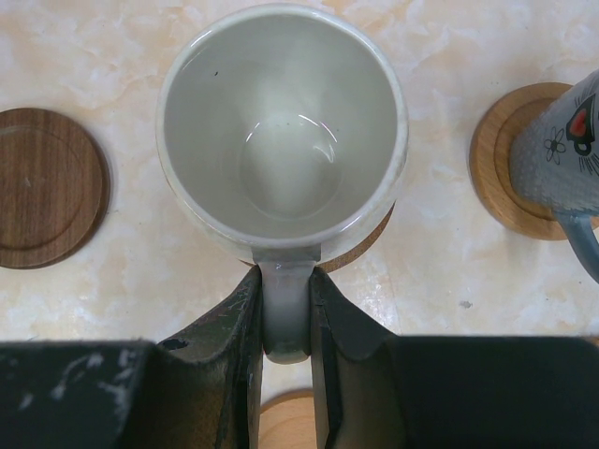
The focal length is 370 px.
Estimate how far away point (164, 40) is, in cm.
21.2
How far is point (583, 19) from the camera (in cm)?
21.6
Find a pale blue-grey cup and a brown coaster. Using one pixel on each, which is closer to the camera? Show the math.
Pale blue-grey cup: at (554, 154), depth ≈ 15.3 cm
Brown coaster: at (54, 180), depth ≈ 20.0 cm
Comparison: 15.3 < 20.0
Closer to the camera: pale blue-grey cup
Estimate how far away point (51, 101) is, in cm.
20.9
